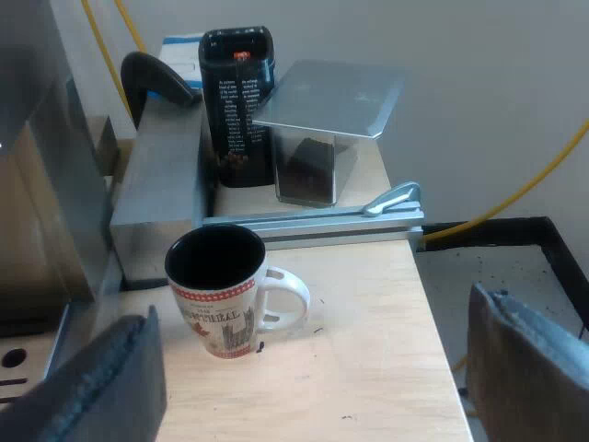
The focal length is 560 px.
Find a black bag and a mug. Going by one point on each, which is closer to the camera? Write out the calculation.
Black bag: pixel (236, 101), depth: about 63.7 cm
Mug: pixel (225, 294), depth: about 43.3 cm
Comparison: 43.3 < 63.7
Answer: mug
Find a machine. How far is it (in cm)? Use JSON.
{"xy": [36, 165], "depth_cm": 41.6}
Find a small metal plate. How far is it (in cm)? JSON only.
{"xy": [327, 107], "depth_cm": 61.9}
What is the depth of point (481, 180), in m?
1.474
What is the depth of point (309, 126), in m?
0.587
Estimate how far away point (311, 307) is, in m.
0.548
